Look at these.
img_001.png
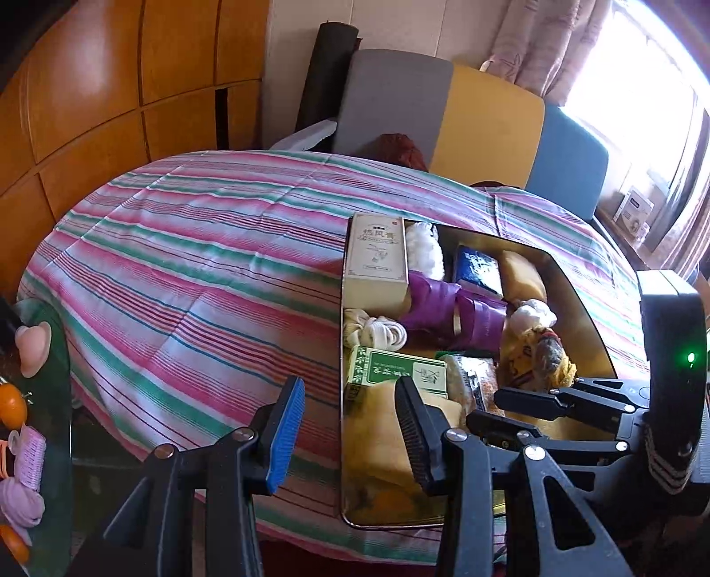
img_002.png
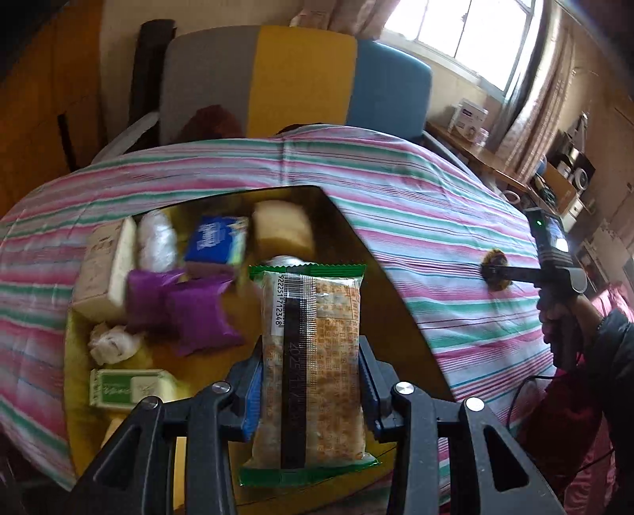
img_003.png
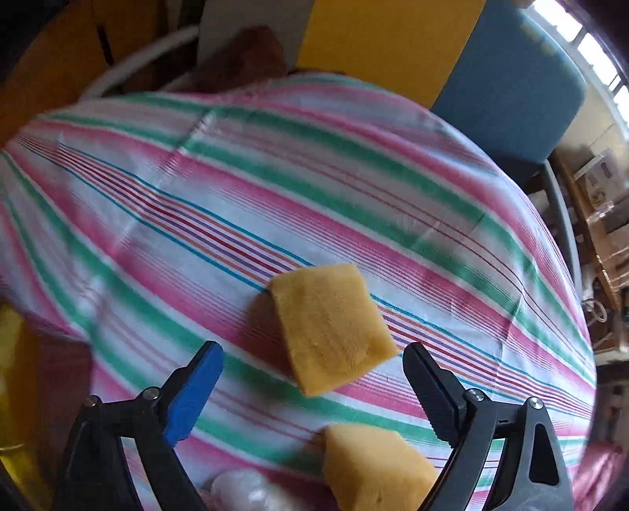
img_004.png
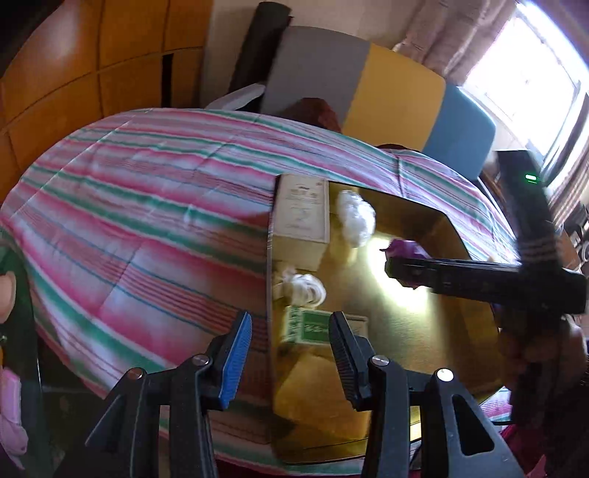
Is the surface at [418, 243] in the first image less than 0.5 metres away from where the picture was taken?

yes

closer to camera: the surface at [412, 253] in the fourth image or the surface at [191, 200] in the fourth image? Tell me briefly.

The surface at [412, 253] in the fourth image, it seems.

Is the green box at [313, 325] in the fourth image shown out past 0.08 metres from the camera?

yes

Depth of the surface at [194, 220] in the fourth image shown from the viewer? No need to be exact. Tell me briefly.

It's 0.26 metres away.

